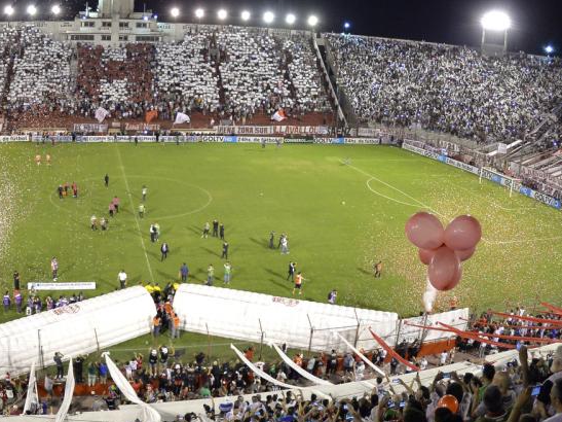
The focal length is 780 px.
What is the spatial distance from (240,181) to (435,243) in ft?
91.3

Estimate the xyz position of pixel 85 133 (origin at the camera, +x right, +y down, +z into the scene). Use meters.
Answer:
(-15.69, -6.24, 61.43)

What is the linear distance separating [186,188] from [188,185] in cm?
84

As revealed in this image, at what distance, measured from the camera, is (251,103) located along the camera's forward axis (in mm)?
70427

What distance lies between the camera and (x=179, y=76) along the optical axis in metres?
72.7

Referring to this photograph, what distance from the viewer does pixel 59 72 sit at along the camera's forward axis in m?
70.4

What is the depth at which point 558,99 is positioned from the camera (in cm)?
6016

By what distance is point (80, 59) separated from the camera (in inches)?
2872

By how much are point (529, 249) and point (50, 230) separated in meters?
22.6

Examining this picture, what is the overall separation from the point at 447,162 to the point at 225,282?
29522 mm

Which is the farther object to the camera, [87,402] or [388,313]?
[388,313]

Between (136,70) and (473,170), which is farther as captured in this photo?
(136,70)

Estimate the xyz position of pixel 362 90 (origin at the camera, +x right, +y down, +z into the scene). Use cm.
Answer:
(739, -1117, 7272)

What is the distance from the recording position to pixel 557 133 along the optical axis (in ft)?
183

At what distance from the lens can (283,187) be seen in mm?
47851

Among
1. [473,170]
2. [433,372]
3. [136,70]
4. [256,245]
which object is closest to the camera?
[433,372]

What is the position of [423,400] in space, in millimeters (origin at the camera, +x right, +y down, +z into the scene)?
(2209, 2960, 12578)

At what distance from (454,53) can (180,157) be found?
3147 centimetres

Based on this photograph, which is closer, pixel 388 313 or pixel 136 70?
pixel 388 313

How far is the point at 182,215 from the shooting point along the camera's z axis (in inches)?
1587

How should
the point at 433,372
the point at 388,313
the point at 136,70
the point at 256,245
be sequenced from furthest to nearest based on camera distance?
the point at 136,70 → the point at 256,245 → the point at 388,313 → the point at 433,372

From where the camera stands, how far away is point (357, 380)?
2233 cm

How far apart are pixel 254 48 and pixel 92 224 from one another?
146ft
